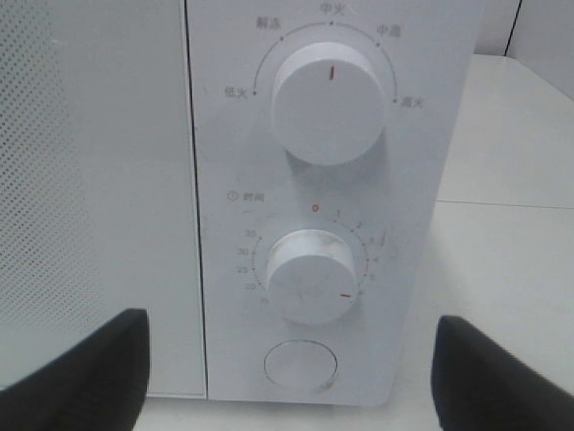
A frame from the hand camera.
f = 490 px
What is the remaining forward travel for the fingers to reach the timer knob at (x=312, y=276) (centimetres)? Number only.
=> 6.9
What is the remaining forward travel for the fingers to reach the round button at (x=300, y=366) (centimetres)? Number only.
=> 9.8
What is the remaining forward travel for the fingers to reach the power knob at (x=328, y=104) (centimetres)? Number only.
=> 5.7
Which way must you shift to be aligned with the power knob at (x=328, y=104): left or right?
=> right
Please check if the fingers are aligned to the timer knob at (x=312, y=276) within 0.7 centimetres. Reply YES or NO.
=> NO
